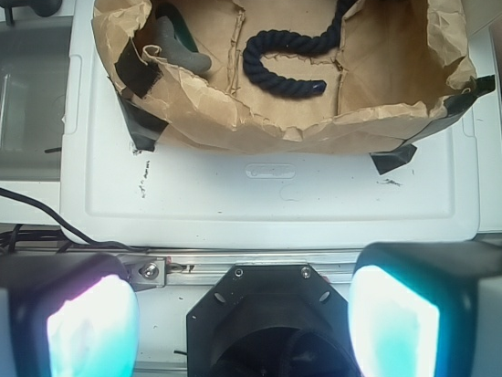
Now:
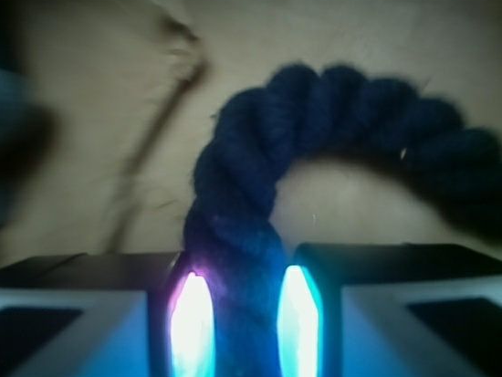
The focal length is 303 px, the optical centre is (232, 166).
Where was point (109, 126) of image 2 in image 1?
[221, 28]
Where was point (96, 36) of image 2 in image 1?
[207, 2]
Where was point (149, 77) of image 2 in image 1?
[228, 10]
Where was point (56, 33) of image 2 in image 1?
[193, 5]
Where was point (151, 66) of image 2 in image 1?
[228, 7]
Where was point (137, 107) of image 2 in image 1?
[228, 20]
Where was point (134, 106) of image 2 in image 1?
[227, 20]
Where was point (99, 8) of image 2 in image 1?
out of view
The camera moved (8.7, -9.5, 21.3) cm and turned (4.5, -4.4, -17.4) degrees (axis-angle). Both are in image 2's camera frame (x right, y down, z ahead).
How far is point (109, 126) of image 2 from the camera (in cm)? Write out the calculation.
In image 1: (221, 28)
Lens distortion: small
Corrected for the turn = (221, 28) rotated by (-4.5, 4.4, 17.4) degrees = (281, 61)
Disparity in x = 281 − 109 = 172 px
Pixels from centre = 281 − 232 = 49 px
Depth = (focal length × move right − pixels from centre × move ahead) / disparity = (303 × 8.7 − 49 × 21.3) / 172 = (2636.1 − 1043.7) / 172 = 1592.4 / 172 = 9.3 cm
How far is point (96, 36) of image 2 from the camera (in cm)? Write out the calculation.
In image 1: (207, 2)
Lens distortion: small
Corrected for the turn = (207, 2) rotated by (-4.5, 4.4, 17.4) degrees = (275, 34)
Disparity in x = 275 − 96 = 179 px
Pixels from centre = 275 − 232 = 43 px
Depth = (focal length × move right − pixels from centre × move ahead) / disparity = (303 × 8.7 − 43 × 21.3) / 179 = (2636.1 − 915.9) / 179 = 1720.2 / 179 = 9.6 cm
